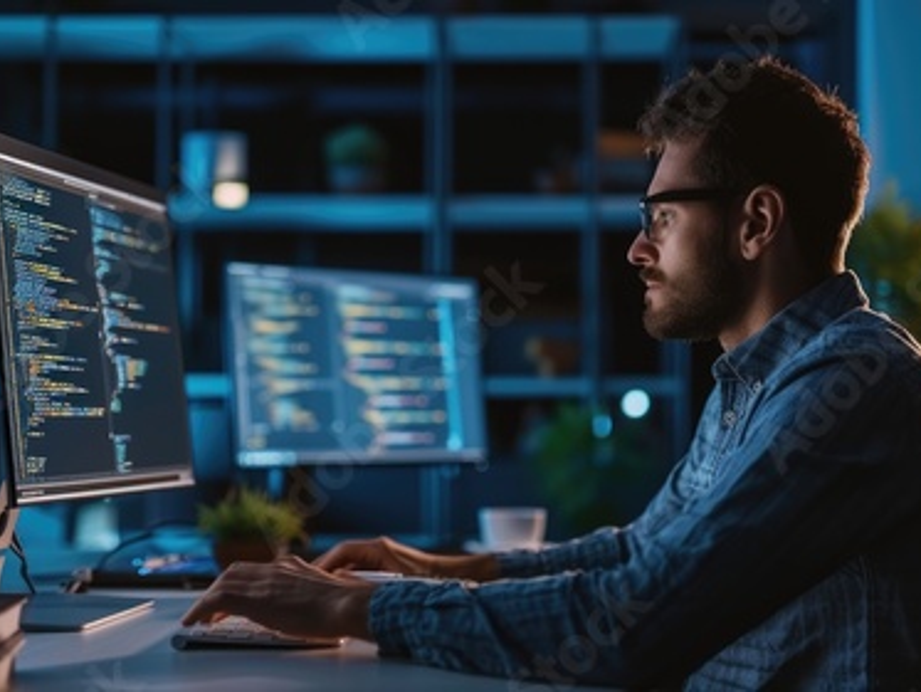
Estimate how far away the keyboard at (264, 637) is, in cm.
135.4
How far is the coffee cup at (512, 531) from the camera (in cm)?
249.8
